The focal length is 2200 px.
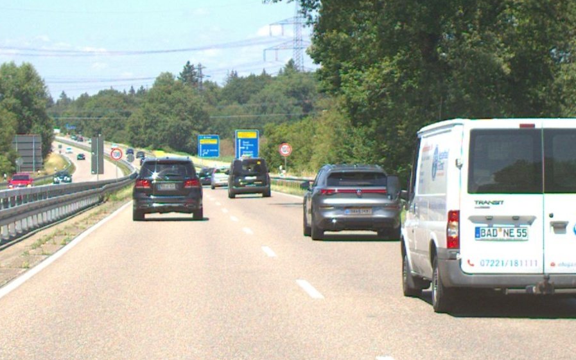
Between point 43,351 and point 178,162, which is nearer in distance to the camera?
point 43,351

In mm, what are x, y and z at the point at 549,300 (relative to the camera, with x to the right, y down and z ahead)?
(2435, 1115, 20591)

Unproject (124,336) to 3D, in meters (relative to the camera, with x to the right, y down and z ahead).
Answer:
(-1.52, 1.44, 20.43)

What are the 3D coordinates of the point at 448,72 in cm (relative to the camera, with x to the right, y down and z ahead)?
(566, -374, 7778)

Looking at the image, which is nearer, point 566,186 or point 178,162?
point 566,186

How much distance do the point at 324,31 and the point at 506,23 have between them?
672cm

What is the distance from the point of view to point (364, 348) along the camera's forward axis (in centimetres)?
1909

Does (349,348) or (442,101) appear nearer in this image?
(349,348)

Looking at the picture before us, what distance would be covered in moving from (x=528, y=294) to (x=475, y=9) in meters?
55.5

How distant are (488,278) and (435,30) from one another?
54244 millimetres

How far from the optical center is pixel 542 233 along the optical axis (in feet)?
67.7

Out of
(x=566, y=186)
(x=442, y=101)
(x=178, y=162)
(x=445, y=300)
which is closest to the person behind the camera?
(x=566, y=186)

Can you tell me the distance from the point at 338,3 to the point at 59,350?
60048mm

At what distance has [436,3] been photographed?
78360 mm

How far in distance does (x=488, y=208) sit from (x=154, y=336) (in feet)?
10.9

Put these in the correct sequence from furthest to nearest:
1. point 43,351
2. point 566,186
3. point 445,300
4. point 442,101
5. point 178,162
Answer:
point 442,101 > point 178,162 > point 445,300 > point 566,186 > point 43,351

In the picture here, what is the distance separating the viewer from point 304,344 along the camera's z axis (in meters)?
19.5

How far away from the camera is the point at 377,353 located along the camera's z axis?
1859 cm

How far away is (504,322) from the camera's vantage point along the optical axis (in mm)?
22606

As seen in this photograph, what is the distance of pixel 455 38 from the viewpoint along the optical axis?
78.8 m

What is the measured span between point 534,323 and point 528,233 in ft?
7.41

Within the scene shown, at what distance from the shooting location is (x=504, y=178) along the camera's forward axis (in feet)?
68.3

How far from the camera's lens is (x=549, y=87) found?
252 ft
